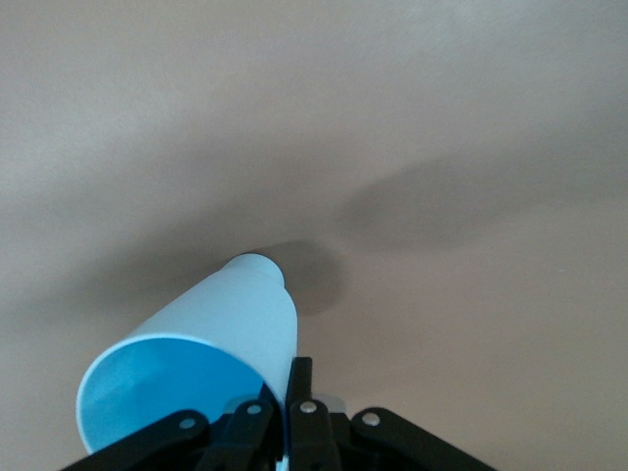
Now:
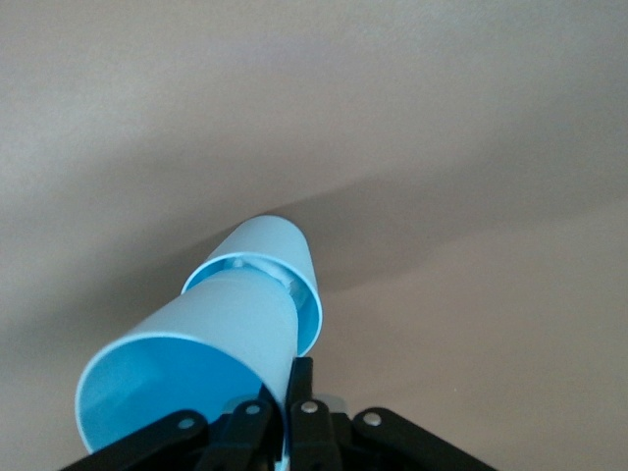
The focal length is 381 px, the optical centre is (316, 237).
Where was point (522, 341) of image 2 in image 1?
[456, 365]
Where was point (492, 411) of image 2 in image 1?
[433, 421]
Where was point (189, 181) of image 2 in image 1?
[193, 222]
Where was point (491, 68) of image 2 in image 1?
[424, 154]
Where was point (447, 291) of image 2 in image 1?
[394, 320]
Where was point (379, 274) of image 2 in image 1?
[338, 302]
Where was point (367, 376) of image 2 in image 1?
[329, 383]
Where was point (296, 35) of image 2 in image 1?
[277, 123]
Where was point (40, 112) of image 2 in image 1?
[87, 167]
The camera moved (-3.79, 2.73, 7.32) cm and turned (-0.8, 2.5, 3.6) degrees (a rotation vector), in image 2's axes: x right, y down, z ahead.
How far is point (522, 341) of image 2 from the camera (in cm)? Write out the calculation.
In image 1: (456, 365)
Lens distortion: small
Corrected for the turn = (456, 365) rotated by (0.8, -2.5, -3.6) degrees = (444, 349)
Parallax in x = 444 - 522 = -78 px
Pixels from centre = 444 - 316 = 128 px
Depth = (focal length · move right - pixels from centre · move ahead) / parallax = (381 · (-3.79) - 128 · 7.32) / (-78) = (-1443.99 - 936.96) / (-78) = -2380.95 / (-78) = 30.5 cm
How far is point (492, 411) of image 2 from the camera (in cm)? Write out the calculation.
In image 1: (433, 421)
Lens distortion: small
Corrected for the turn = (433, 421) rotated by (0.8, -2.5, -3.6) degrees = (425, 405)
Parallax in x = 425 - 492 = -67 px
Pixels from centre = 425 - 316 = 109 px
Depth = (focal length · move right - pixels from centre · move ahead) / parallax = (381 · (-3.79) - 109 · 7.32) / (-67) = (-1443.99 - 797.88) / (-67) = -2241.87 / (-67) = 33.5 cm
